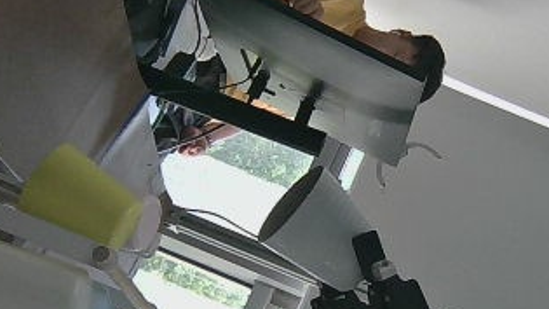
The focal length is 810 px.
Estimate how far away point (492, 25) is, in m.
2.623
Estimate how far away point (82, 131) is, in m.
0.944
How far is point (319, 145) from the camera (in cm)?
123.6
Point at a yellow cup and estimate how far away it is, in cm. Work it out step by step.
Location: (70, 191)
Endpoints: (33, 172), (138, 216)
Apparent size = sqrt((138 - 33)**2 + (216 - 172)**2) = 114 px
Actual size ~ 9.1 cm
Distance from the camera = focal length * actual size / apparent size = 810 * 9.1 / 114 = 64.7 cm
